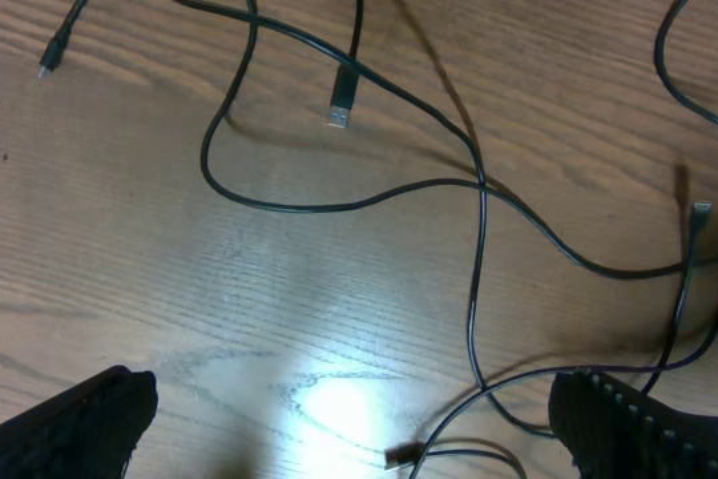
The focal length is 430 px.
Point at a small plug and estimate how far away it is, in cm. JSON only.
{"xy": [347, 77], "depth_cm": 29.9}
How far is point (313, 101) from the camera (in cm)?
30.4
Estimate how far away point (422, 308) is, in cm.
34.0
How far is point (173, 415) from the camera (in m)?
0.360
